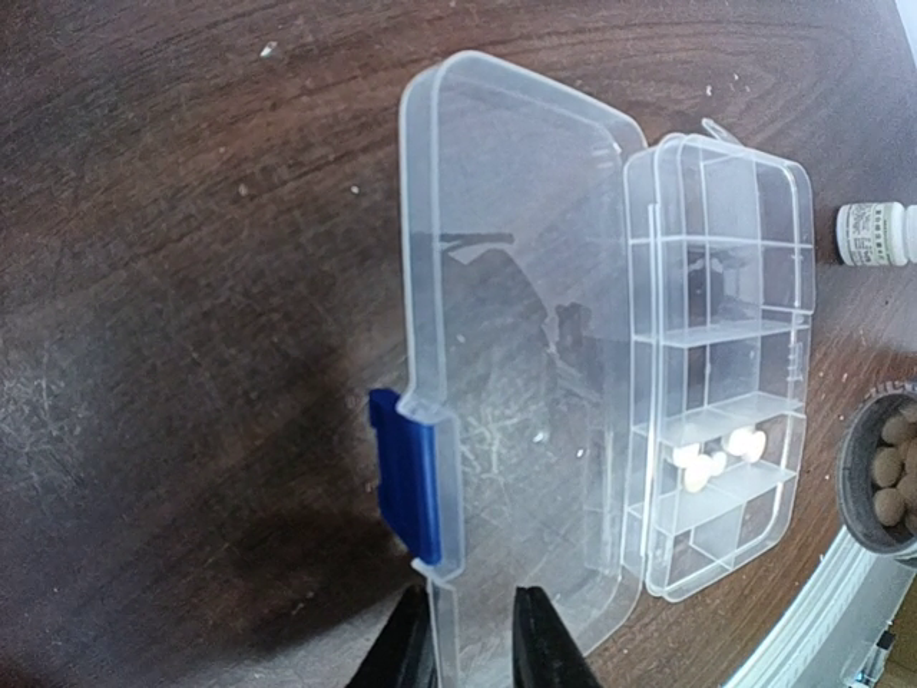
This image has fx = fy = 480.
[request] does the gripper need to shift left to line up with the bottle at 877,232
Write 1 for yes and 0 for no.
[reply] 0
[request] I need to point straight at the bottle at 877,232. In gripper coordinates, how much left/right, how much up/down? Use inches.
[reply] 7.0 inches to the right / 2.9 inches up
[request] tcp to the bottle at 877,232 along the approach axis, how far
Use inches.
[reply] ~4.1 inches
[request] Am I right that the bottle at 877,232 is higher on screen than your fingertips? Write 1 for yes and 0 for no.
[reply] 1
